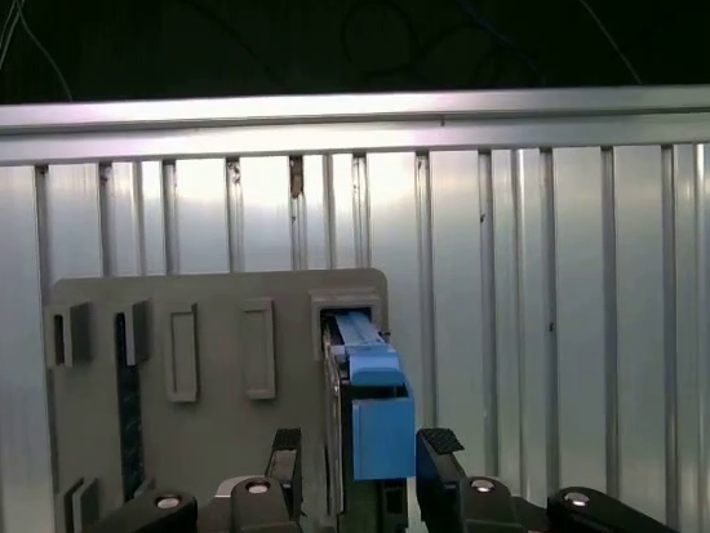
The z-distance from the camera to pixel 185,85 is 108.7 cm.
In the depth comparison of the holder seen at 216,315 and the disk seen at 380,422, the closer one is the disk.
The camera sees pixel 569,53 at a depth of 114.2 cm.
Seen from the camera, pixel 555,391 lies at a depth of 33.6 cm.
